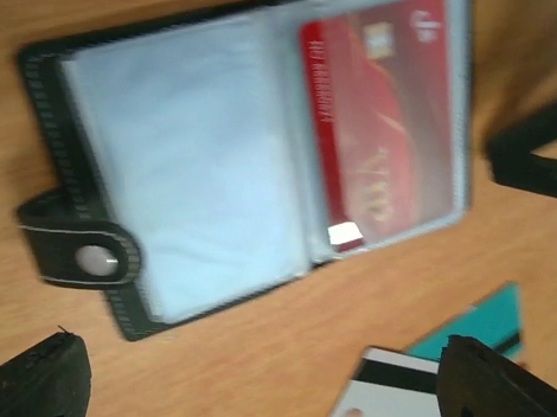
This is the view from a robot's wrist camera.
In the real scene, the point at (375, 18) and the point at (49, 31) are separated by 3.9 inches, point to point.
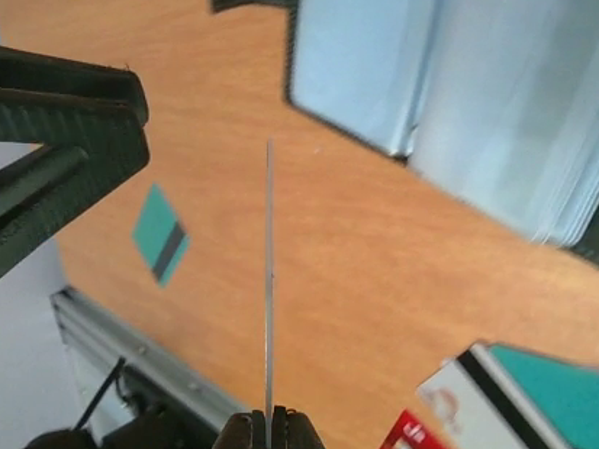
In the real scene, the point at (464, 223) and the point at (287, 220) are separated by 4.2 inches, point to point.
